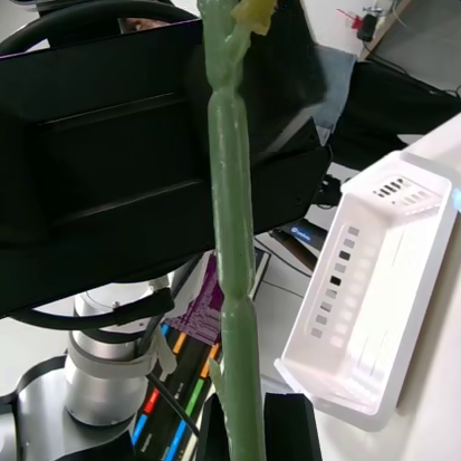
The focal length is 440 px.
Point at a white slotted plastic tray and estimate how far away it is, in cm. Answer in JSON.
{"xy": [355, 337], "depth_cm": 76.5}
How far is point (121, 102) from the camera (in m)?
0.117
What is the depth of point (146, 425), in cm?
177.3
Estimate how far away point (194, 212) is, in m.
0.120
